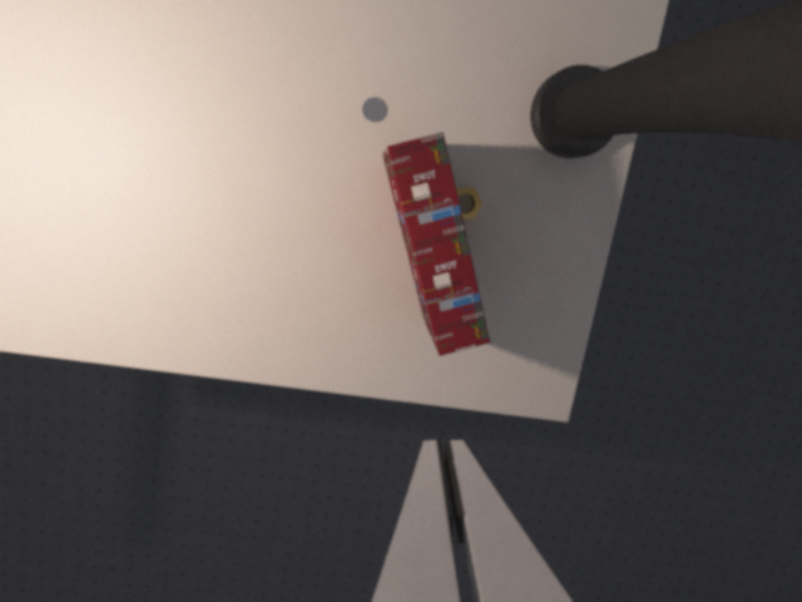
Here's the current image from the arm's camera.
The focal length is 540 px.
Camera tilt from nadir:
13 degrees
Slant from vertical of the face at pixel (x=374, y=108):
90 degrees
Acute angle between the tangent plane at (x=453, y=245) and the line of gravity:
90 degrees
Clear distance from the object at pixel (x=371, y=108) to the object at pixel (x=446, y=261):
3.3 centimetres
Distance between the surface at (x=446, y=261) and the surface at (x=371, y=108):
19.8 centimetres
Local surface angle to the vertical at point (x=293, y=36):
90 degrees
